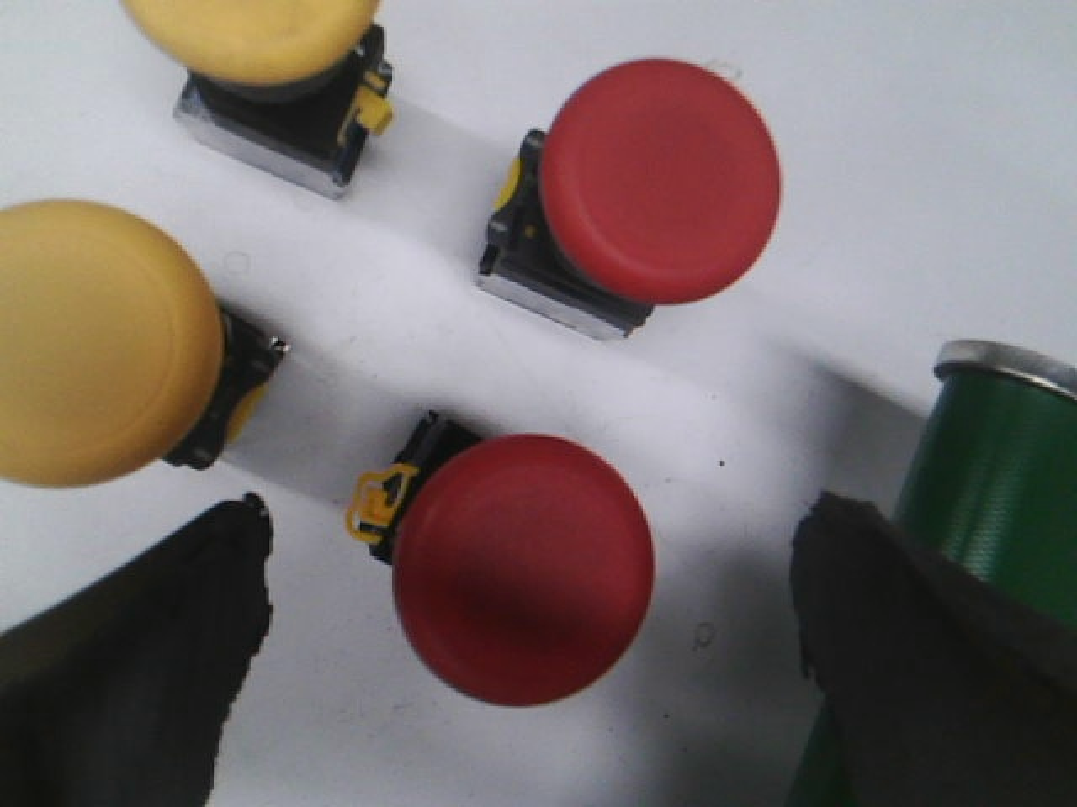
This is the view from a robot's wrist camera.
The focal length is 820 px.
1. If a divider is placed between the yellow button at x=110, y=315 and the red button at x=525, y=555, on which side of it in the image does the yellow button at x=110, y=315 end up, right or left?
Options: left | right
left
2. If the red button at x=525, y=555 tows the yellow button at x=110, y=315 behind it, which way is the pair heading in the image, left or right?
Options: left | right
right
